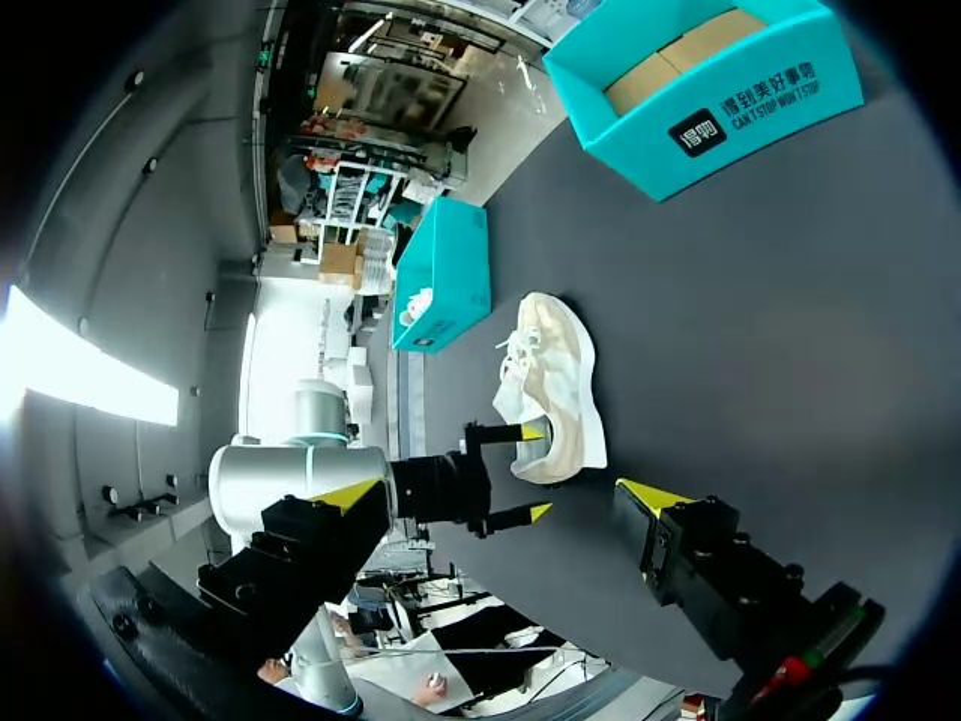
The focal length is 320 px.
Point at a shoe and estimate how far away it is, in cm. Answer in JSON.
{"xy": [545, 397], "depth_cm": 38.8}
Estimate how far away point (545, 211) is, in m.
0.538
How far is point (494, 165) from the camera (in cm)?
242.8
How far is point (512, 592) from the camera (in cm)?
54.9
